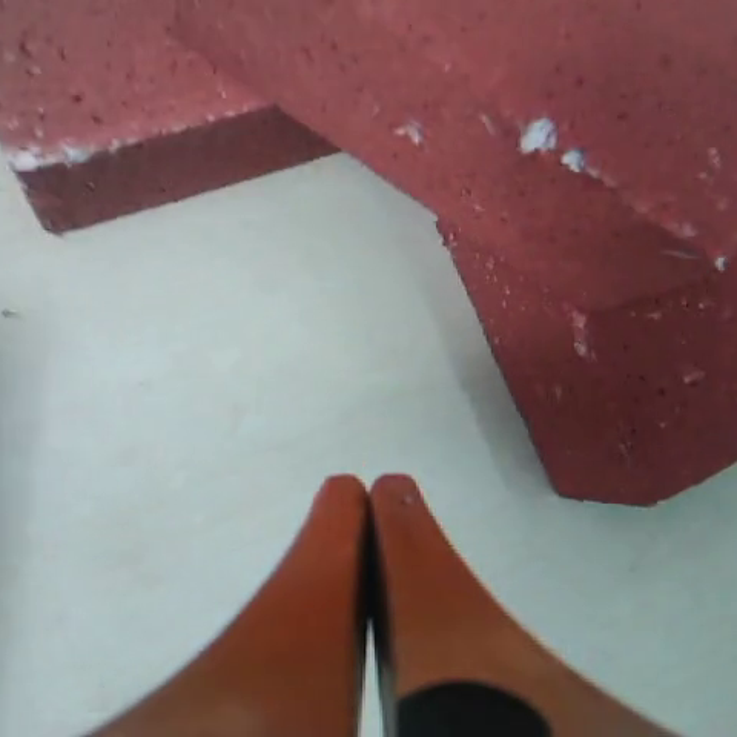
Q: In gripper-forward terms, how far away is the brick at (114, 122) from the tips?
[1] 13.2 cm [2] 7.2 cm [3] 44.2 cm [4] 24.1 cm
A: [2] 7.2 cm
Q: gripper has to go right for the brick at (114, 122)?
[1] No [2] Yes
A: [1] No
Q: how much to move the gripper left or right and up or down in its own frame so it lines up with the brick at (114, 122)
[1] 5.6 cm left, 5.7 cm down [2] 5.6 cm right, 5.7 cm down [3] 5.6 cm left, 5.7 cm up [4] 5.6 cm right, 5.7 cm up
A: [3] 5.6 cm left, 5.7 cm up
